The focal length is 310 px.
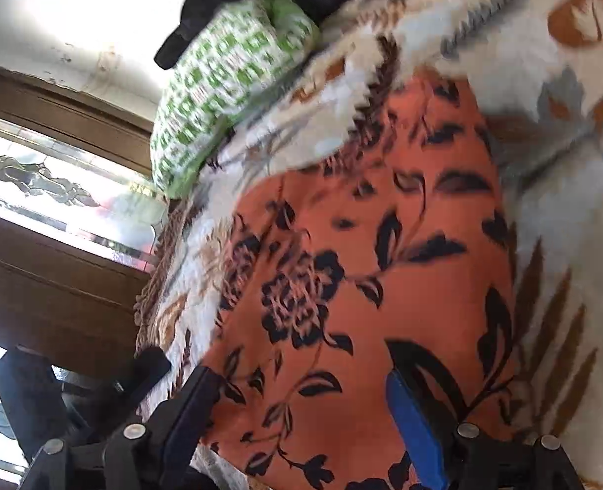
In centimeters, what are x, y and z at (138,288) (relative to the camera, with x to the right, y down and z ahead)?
(-58.3, 14.0, 97.6)

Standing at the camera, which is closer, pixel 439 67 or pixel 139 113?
pixel 439 67

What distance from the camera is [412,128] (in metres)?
0.173

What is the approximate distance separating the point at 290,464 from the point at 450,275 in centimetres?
13.1

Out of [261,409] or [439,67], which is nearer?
[261,409]

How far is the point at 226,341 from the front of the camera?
21.9 cm

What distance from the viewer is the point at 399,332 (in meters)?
0.128

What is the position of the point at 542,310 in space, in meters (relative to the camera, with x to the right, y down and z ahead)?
(0.125, 0.029, 0.119)

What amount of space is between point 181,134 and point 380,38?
1.364ft

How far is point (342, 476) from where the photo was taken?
116 millimetres

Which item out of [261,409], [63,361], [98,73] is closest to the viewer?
[261,409]

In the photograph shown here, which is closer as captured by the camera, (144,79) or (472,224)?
(472,224)

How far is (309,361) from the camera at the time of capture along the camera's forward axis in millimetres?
165

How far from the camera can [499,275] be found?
0.355 ft

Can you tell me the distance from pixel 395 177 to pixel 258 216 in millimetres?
132

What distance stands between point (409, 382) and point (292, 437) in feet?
0.304

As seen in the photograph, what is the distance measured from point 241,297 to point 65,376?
3.246 feet

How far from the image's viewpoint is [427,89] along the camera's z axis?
0.169 m

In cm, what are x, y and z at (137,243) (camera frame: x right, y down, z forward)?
(-61.0, -2.4, 102.8)

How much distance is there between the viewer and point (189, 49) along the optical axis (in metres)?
0.513

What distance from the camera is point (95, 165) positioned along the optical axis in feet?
3.087

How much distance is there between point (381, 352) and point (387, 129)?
151 millimetres

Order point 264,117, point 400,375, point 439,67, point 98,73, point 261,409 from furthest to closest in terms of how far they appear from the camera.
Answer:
1. point 98,73
2. point 264,117
3. point 439,67
4. point 261,409
5. point 400,375
